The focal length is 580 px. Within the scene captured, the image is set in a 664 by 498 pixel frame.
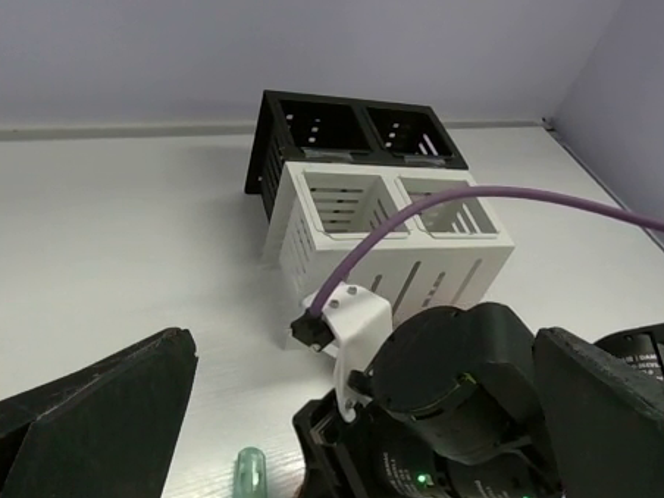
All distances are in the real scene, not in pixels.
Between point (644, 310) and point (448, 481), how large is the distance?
523 mm

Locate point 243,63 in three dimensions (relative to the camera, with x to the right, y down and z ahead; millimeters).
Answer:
(-106, -223, 718)

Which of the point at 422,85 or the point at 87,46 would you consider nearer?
the point at 87,46

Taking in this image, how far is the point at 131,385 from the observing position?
11.8 centimetres

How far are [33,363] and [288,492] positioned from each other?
21.7 cm

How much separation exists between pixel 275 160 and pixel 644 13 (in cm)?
67.3

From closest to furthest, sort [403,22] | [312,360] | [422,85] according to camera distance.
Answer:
[312,360] → [403,22] → [422,85]

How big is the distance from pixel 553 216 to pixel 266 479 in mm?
552

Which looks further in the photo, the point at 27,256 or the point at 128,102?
the point at 128,102

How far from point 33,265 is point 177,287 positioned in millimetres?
119

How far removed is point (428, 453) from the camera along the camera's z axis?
11.74 inches

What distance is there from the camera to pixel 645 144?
879 mm

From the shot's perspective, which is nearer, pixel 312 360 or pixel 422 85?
pixel 312 360

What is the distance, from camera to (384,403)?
25.4 centimetres

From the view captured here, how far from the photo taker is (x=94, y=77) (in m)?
0.659

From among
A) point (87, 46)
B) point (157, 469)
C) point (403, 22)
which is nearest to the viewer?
point (157, 469)

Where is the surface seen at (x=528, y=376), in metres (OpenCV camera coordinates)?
(0.082, 0.054, 0.233)

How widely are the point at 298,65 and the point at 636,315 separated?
0.531 m

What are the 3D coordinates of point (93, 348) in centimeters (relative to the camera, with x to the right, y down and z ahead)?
(-19.0, 8.0, 47.2)

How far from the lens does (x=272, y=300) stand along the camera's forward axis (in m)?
0.553

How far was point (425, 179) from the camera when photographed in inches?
21.05

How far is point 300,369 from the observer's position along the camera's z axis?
50.6 cm

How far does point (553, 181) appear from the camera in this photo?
33.66 inches
